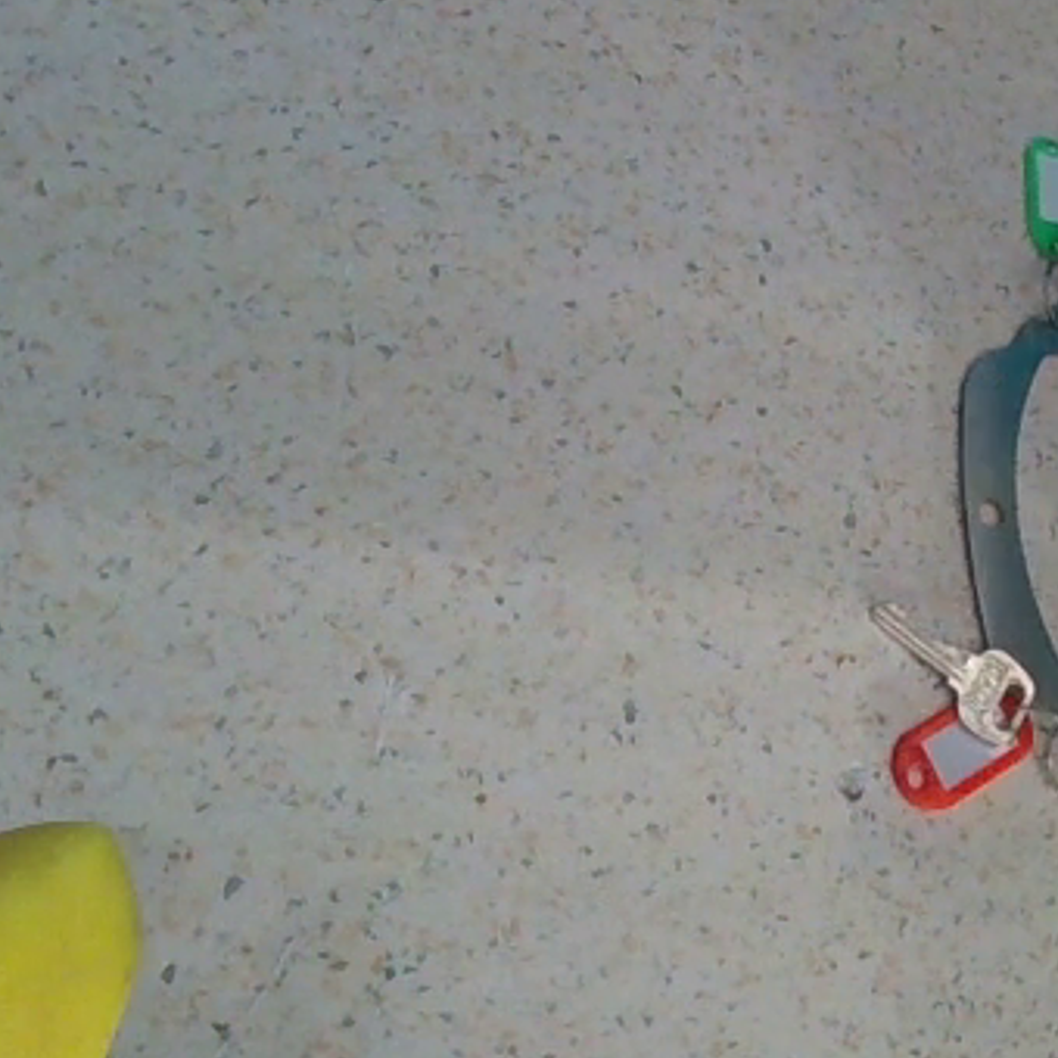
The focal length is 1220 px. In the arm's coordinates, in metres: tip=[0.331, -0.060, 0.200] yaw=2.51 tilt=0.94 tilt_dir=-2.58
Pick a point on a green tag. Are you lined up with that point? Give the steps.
Green tag: at (1056, 200)
Going straight down, the gripper lands at: (318, 907)
Offset right in the image ≈ 0.215 m
Offset up in the image ≈ 0.228 m
Image right, in the arm's axes = (cos(yaw), sin(yaw)) = (cos(2.51), sin(2.51)) = (-0.807, 0.590)
Image up, in the arm's axes = (-sin(yaw), cos(yaw)) = (-0.590, -0.807)
Move = offset right × image right + offset up × image up = 0.215 × (-0.807, 0.590) + 0.228 × (-0.590, -0.807) = (-0.308, -0.057) m
New position = tip + move = (0.331, -0.060) + (-0.308, -0.057) = (0.023, -0.117) m
Length of the move = √((-0.308)² + (-0.057)²) = 0.313 m
Lined up (within 0.02 m)? 0.313 ≥ 0.02, so no
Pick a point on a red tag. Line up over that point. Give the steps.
Red tag: at (959, 754)
Going straight down, the gripper lands at: (318, 907)
Offset right in the image ≈ 0.165 m
Offset up in the image ≈ 0.041 m
Image right, in the arm's axes = (cos(yaw), sin(yaw)) = (cos(2.51), sin(2.51)) = (-0.807, 0.590)
Image up, in the arm's axes = (-sin(yaw), cos(yaw)) = (-0.590, -0.807)
Move = offset right × image right + offset up × image up = 0.165 × (-0.807, 0.590) + 0.041 × (-0.590, -0.807) = (-0.157, 0.064) m
New position = tip + move = (0.331, -0.060) + (-0.157, 0.064) = (0.174, 0.004) m
Length of the move = √((-0.157)² + 0.064²) = 0.170 m
Already lined up (within 0.02 m)? 0.170 ≥ 0.02, so no
